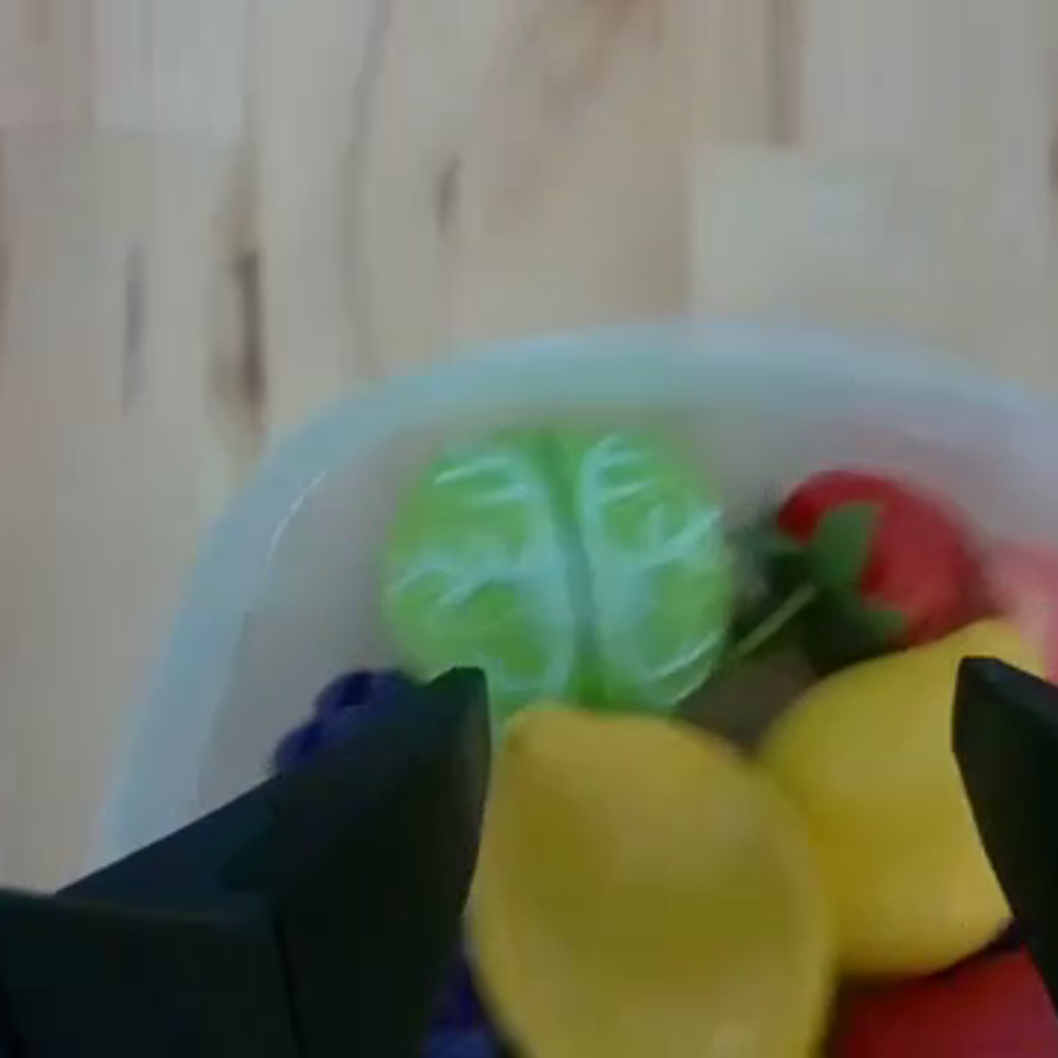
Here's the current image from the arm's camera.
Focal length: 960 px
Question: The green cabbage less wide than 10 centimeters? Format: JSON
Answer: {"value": true}

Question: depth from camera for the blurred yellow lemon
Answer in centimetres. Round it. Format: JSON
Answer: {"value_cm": 12}

